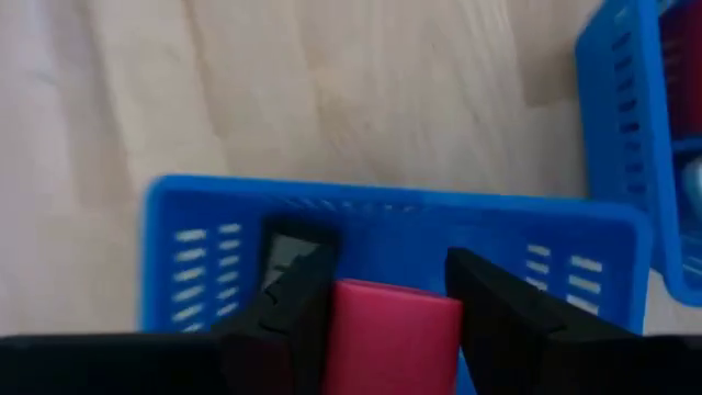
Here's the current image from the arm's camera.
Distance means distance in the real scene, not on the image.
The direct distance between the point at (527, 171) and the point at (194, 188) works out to one hundred thirty-seven millimetres.
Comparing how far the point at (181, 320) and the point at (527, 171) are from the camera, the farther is the point at (527, 171).
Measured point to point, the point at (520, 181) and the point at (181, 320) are one hundred forty-seven millimetres apart.
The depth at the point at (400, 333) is seventy-nine millimetres.
